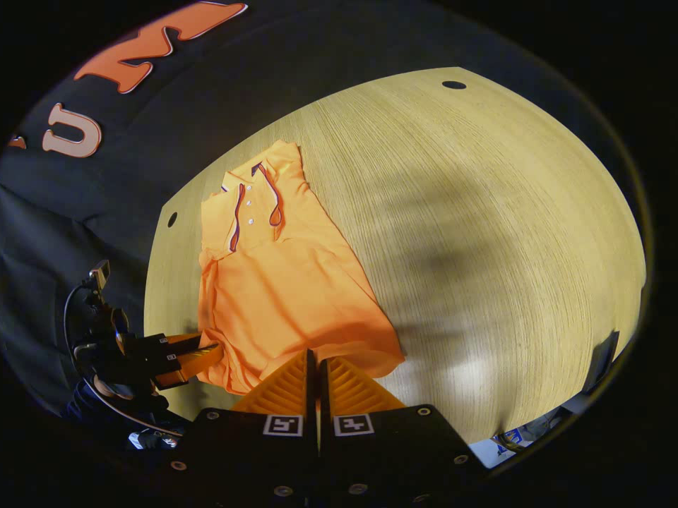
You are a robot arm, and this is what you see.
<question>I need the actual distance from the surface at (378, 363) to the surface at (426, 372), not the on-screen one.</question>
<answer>Best guess: 5.2 centimeters.</answer>
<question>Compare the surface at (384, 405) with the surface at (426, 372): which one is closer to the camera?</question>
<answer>The surface at (384, 405).</answer>
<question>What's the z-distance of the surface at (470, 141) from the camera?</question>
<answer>Its depth is about 22.7 centimeters.</answer>
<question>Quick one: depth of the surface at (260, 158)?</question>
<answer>Maybe 38.1 centimeters.</answer>
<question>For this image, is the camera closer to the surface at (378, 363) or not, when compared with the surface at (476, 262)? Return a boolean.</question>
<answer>true</answer>
